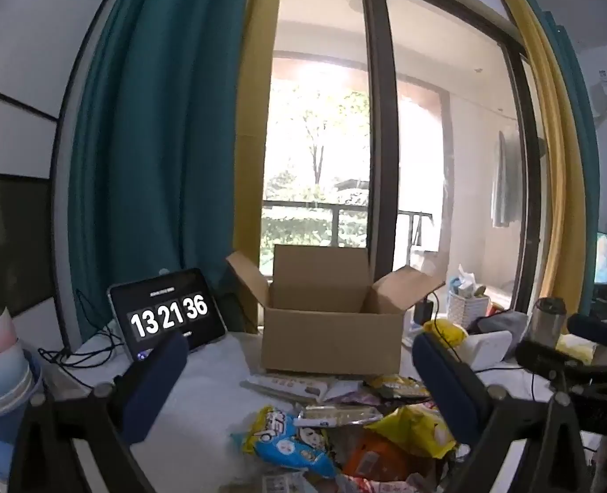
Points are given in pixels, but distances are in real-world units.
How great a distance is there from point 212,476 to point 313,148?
0.851m

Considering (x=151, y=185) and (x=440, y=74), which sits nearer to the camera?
(x=151, y=185)

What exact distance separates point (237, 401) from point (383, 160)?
735 millimetres

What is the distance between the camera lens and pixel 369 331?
0.481 meters

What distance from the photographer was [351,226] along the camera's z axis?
903 mm

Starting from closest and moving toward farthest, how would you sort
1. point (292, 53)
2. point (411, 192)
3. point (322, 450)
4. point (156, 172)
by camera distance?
point (322, 450) < point (156, 172) < point (292, 53) < point (411, 192)

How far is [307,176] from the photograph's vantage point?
0.838 m

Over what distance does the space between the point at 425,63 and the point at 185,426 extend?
1.364 meters

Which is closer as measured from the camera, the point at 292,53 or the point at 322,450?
the point at 322,450

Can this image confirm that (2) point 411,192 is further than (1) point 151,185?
Yes

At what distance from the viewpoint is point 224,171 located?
0.579 metres

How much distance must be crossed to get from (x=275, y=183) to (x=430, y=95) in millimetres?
739

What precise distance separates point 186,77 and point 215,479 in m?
0.812

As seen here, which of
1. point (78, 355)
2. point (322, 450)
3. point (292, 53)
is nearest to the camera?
point (322, 450)

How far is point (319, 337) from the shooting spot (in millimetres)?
472

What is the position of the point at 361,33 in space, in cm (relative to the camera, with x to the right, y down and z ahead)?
(22.0, -78.7, 75.1)

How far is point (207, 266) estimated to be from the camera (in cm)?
62.8

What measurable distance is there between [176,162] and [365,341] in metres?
0.566

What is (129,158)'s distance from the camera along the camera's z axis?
20.37 inches

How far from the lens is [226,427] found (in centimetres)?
34.1

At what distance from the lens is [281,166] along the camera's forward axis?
2.690ft

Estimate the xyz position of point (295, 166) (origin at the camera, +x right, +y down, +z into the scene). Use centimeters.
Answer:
(-2.5, -25.3, 82.5)

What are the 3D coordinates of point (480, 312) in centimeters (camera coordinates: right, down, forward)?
(52.4, 18.8, 66.0)
